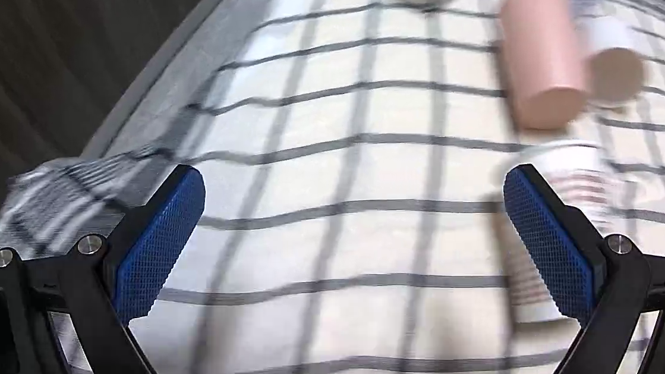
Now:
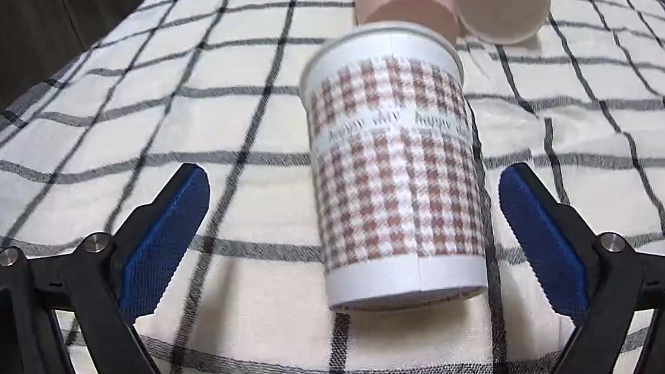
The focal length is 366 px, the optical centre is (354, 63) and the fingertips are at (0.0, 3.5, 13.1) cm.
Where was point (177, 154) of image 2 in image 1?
[371, 201]
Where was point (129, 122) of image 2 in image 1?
[309, 165]
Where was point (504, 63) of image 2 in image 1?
[604, 126]
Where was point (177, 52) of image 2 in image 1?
[336, 86]
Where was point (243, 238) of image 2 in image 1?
[446, 272]
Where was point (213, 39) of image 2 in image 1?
[369, 76]
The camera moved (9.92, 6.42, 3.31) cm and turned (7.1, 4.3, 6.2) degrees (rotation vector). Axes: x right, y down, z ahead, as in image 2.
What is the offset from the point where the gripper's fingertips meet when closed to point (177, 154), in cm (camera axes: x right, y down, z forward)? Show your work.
Match in image 1: (371, 201)
Lens distortion: too large to triangulate
Depth ≈ 17.3 cm
Right of the camera ≈ -9.3 cm
Down from the camera ≈ 4.8 cm
Offset = (right, down, depth) - fingertips = (-9.3, 4.8, 17.3) - (0.0, 3.5, 13.1) = (-9.3, 1.3, 4.2) cm
Is that point where the fingertips would close? no
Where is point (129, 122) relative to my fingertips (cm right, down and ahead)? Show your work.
Match in image 1: (309, 165)
Lens distortion: too large to triangulate
Depth ≈ 18.9 cm
Right of the camera ≈ -13.6 cm
Down from the camera ≈ 3.6 cm
Offset = (right, down, depth) - fingertips = (-13.6, 3.6, 18.9) - (0.0, 3.5, 13.1) = (-13.6, 0.1, 5.8) cm
Is that point where the fingertips would close? no
